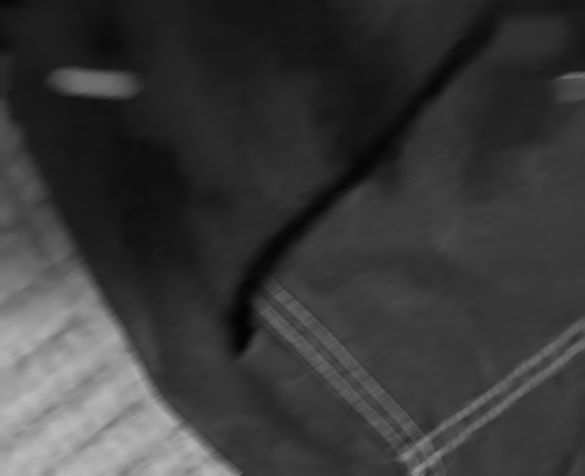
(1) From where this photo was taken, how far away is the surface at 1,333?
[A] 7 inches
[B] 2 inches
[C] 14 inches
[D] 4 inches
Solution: [A]
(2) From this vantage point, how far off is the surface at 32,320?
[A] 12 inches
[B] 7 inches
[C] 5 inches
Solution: [B]
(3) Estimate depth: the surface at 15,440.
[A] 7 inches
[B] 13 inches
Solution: [A]
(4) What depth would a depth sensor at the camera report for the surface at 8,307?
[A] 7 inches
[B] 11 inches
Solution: [A]
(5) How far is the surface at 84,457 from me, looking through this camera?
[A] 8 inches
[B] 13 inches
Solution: [A]
